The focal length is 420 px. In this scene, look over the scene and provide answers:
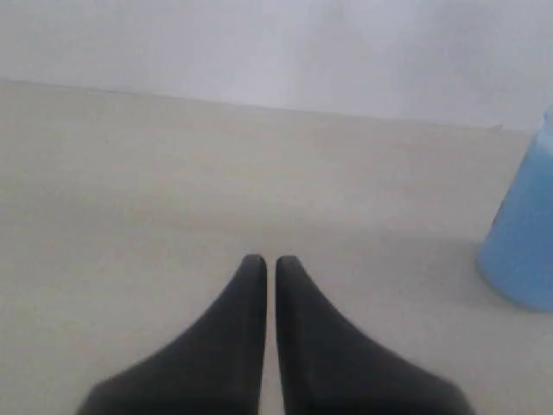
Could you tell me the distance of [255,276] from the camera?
102mm

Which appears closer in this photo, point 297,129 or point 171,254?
point 171,254

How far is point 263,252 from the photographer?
414 millimetres

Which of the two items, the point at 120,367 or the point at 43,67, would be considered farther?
the point at 43,67

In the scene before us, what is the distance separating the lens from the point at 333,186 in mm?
533

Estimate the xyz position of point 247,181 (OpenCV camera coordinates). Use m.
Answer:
(-0.033, -0.008, 0.519)

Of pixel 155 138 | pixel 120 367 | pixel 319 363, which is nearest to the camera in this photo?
pixel 319 363

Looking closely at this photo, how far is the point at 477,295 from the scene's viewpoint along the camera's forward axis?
39.6 cm

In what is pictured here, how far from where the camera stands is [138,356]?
0.307 m

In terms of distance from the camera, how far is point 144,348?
31.2 cm

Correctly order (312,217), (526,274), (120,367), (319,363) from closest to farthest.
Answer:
(319,363) < (120,367) < (526,274) < (312,217)

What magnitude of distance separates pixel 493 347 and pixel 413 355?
2.84 inches

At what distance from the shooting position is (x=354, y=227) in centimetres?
46.2

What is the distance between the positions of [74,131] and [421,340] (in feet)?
1.634

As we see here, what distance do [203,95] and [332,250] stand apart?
400 millimetres

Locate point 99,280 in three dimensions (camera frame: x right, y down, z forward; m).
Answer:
(-0.148, 0.078, 0.362)

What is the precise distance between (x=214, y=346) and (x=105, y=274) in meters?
0.331

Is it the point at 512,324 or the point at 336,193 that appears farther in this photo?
the point at 336,193

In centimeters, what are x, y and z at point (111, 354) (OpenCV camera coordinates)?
(-11.6, 11.8, 30.6)

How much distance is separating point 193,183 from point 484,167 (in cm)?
41.7

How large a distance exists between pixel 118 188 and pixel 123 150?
0.092 metres

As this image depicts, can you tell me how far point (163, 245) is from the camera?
40.6 centimetres

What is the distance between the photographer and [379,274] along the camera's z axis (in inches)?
15.92
